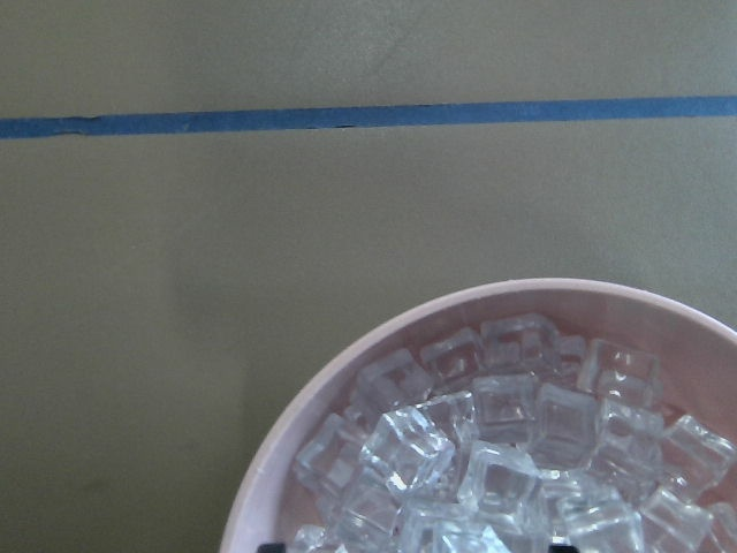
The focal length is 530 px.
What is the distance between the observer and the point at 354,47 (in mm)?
264

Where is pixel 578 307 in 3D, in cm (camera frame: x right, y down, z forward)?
(7.1, 1.1, 18.1)

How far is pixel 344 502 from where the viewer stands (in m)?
0.197

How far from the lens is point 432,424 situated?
0.202 meters

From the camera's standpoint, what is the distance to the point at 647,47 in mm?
266

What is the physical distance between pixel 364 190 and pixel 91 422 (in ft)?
0.563

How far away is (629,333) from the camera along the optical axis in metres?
0.190

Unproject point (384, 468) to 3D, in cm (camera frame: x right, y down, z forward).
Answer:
(0.5, 7.1, 19.5)

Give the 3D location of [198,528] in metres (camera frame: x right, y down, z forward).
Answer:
(-0.081, 0.120, 0.252)

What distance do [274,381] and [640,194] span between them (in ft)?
0.661

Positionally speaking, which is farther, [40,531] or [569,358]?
[40,531]

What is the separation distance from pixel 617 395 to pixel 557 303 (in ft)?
0.163

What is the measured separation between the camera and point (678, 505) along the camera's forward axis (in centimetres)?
19.8

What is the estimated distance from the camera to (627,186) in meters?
0.263

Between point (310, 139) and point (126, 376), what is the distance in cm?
14.5

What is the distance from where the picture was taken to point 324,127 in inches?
10.30

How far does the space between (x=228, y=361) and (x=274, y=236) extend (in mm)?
64

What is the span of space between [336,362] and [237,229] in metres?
0.124

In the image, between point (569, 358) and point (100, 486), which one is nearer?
point (569, 358)

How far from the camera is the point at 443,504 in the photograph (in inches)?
7.59

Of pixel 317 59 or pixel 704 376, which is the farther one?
pixel 317 59
